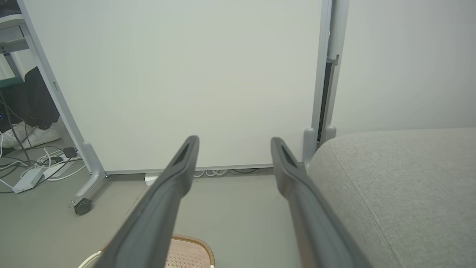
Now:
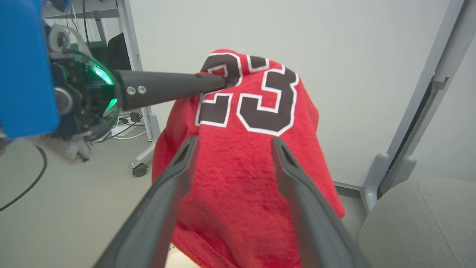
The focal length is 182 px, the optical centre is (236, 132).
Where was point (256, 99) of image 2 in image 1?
moved
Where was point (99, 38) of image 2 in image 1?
[12, 75]
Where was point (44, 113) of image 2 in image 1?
moved
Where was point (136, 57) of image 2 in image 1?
[54, 85]
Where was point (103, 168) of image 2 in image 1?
[40, 215]
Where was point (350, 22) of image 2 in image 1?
[251, 22]
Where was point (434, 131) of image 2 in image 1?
[341, 100]
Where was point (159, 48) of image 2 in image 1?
[77, 72]
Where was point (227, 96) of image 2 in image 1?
moved
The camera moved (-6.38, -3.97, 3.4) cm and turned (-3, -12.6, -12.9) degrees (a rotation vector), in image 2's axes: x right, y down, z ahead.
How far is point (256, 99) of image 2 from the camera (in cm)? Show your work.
Match in image 1: it moved, so can't triangulate
Depth ≈ 12.6 cm
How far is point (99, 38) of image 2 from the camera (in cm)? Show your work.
Match in image 1: (12, 75)
Lens distortion: too large to triangulate
Depth ≈ 158.7 cm
